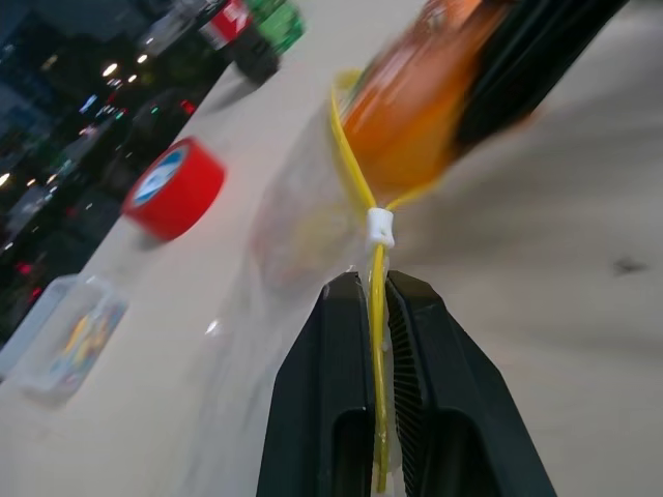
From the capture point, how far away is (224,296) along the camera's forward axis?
0.291 m

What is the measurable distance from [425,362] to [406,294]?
17 mm

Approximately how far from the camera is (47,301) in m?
0.409

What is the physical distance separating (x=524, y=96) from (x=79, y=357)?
0.395 meters

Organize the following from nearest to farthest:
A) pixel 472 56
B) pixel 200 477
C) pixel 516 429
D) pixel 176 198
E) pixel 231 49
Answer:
pixel 516 429, pixel 472 56, pixel 200 477, pixel 176 198, pixel 231 49

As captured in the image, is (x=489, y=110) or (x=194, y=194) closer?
(x=489, y=110)

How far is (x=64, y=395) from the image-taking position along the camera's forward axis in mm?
365

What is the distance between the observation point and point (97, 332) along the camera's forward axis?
0.370 metres

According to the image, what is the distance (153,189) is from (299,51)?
10.52 inches

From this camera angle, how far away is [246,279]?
11.27 inches

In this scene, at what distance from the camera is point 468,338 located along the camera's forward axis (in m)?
0.071

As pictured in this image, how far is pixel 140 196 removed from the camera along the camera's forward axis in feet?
1.383

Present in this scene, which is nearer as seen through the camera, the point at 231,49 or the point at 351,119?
the point at 351,119

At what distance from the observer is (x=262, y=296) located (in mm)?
261

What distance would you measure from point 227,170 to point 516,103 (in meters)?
0.369

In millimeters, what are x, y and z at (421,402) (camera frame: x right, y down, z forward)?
(13, 23, 61)

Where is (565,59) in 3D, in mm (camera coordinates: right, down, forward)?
(62, -52, 108)
